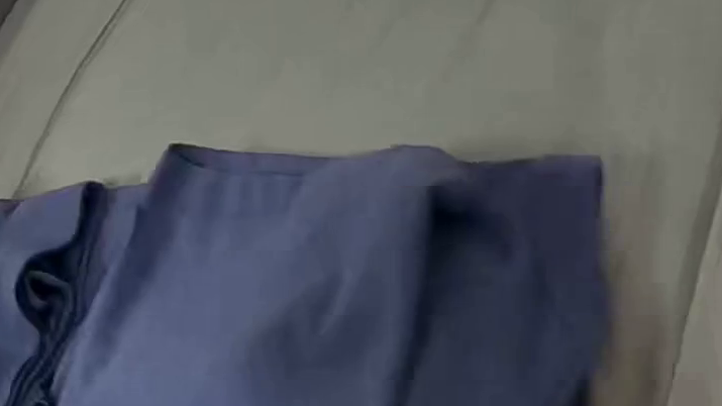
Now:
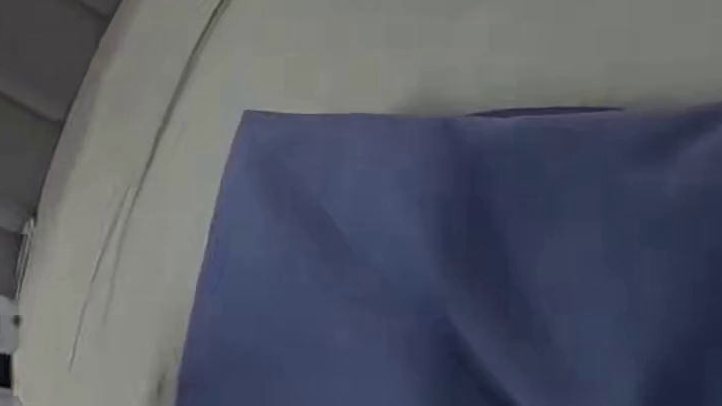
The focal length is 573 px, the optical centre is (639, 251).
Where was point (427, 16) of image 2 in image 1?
[240, 85]
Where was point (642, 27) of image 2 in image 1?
[376, 101]
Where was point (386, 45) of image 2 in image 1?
[209, 106]
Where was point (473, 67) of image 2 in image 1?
[265, 127]
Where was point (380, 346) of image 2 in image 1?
[184, 329]
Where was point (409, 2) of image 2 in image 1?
[230, 72]
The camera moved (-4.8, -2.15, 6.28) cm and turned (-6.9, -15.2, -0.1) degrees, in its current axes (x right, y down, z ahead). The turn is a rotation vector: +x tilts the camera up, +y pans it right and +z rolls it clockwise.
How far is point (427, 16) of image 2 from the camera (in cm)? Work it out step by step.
Same point in image 1: (240, 85)
Lens distortion: too large to triangulate
Depth by eye ≈ 19.6 cm
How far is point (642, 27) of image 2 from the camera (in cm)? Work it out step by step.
Same point in image 1: (376, 101)
Lens distortion: too large to triangulate
Depth by eye ≈ 15.6 cm
